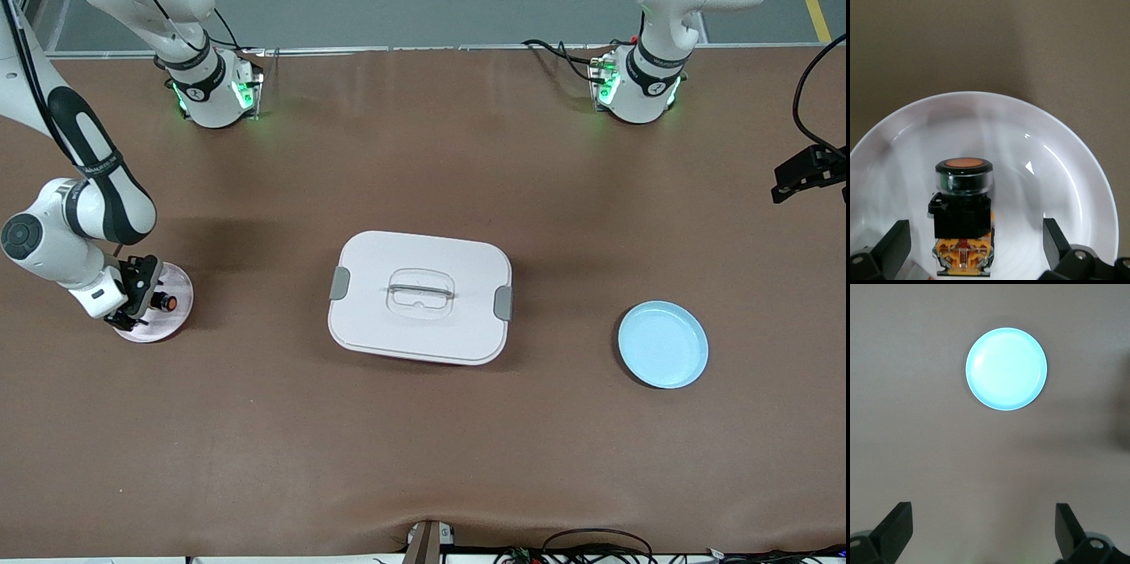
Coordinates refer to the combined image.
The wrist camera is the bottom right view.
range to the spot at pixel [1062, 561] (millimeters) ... 85
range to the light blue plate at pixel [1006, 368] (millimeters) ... 565
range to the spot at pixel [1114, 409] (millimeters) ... 578
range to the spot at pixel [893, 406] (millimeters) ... 602
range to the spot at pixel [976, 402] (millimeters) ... 591
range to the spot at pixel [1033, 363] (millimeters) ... 559
